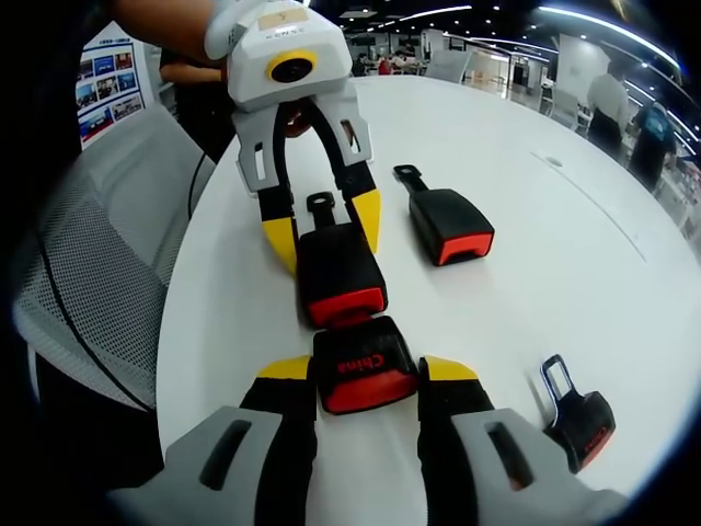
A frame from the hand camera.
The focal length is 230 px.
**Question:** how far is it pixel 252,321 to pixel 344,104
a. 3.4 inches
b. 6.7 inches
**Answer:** b.

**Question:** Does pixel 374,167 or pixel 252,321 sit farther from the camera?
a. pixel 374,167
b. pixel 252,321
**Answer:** a.

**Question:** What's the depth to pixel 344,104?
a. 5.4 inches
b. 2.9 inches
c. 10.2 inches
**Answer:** a.

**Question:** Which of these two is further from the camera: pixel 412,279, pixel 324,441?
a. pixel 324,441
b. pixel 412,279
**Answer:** b.

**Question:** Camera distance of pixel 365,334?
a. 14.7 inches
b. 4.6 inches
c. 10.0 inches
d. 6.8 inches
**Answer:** b.

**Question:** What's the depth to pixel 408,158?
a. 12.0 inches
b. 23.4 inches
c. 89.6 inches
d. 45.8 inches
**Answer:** a.

